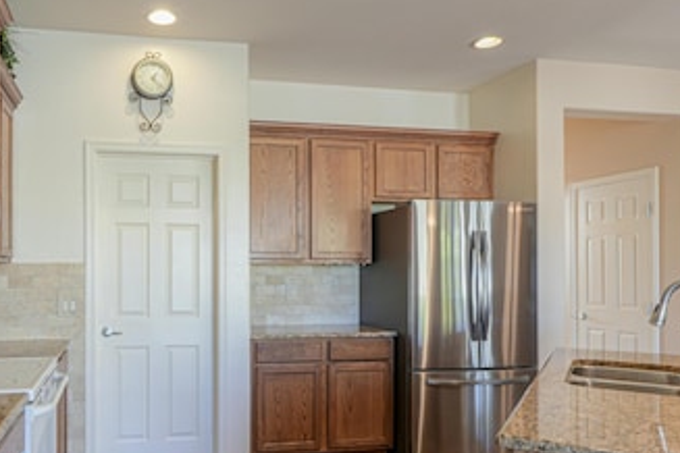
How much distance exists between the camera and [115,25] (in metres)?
3.09

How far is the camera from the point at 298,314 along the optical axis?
415 centimetres

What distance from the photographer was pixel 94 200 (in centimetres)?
310

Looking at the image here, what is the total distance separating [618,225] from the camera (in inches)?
195

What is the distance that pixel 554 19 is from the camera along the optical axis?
350cm

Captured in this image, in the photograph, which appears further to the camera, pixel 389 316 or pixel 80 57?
pixel 389 316

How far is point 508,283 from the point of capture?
3834mm

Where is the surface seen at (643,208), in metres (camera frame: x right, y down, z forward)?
(2.21, -0.11, 4.72)

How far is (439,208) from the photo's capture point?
3.72m

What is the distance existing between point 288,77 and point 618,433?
11.0ft

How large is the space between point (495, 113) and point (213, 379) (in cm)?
285

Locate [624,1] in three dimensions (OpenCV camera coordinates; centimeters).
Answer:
(142, -115, 330)

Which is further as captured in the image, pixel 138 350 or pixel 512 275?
pixel 512 275

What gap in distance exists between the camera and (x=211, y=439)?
335 centimetres

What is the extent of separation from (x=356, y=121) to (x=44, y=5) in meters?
2.41

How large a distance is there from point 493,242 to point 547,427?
236 centimetres

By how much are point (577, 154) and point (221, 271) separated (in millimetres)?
3664

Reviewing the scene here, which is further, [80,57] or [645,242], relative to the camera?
[645,242]

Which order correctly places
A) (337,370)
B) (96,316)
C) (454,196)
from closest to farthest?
(96,316) < (337,370) < (454,196)

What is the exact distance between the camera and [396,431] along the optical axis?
3.78 meters

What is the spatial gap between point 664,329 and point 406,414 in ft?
6.60

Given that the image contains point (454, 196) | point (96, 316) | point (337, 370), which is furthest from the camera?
point (454, 196)

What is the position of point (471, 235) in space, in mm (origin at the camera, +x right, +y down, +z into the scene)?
(790, 73, 3781)
